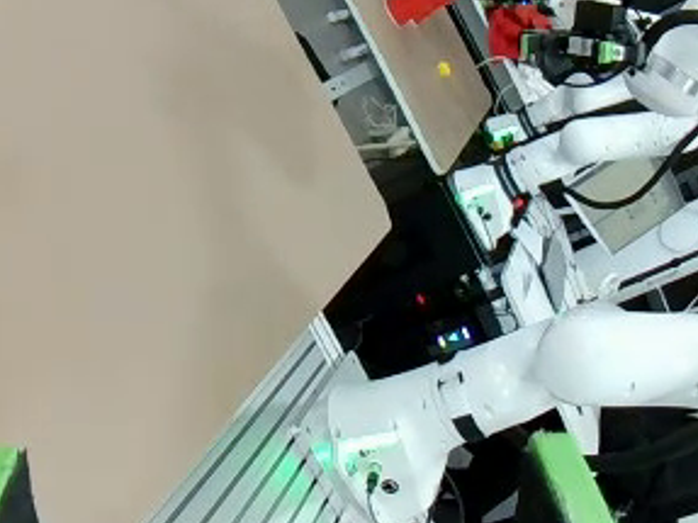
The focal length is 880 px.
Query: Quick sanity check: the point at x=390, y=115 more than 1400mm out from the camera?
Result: Yes.
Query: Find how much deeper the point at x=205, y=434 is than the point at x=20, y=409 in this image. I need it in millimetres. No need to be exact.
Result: 158mm.
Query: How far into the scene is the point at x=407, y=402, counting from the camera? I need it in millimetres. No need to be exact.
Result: 1076mm.
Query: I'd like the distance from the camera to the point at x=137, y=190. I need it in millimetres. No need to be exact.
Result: 701mm.
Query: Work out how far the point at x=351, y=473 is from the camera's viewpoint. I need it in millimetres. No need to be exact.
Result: 1082mm.
